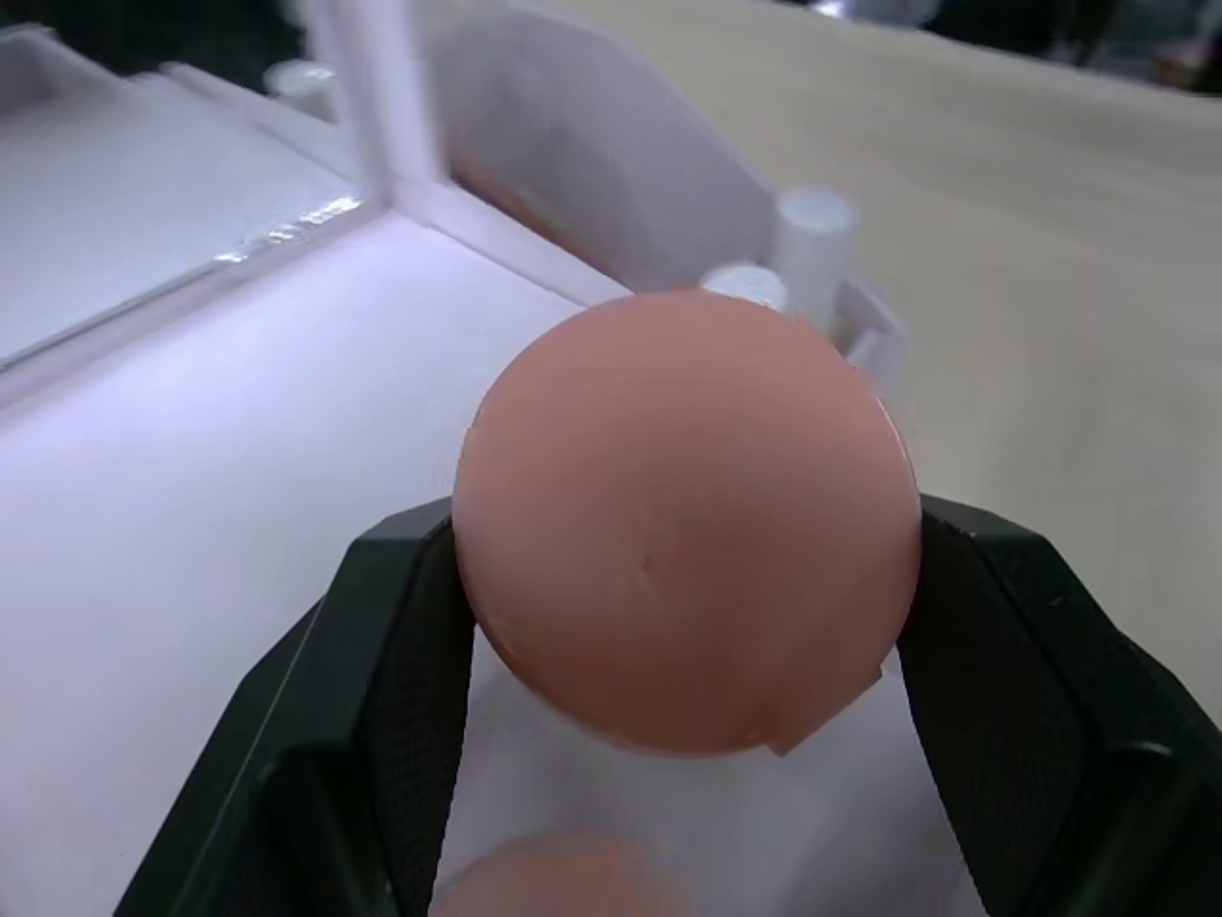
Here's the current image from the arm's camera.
Input: gripper aperture needed for the pink makeup sponge at pixel (690, 516)? A rough figure will do. Write numbers in words.
Output: Five centimetres.
Input: What's the depth to the pink makeup sponge at pixel (690, 516)? A rough figure will do. Write numbers in words.
Output: Eight centimetres.
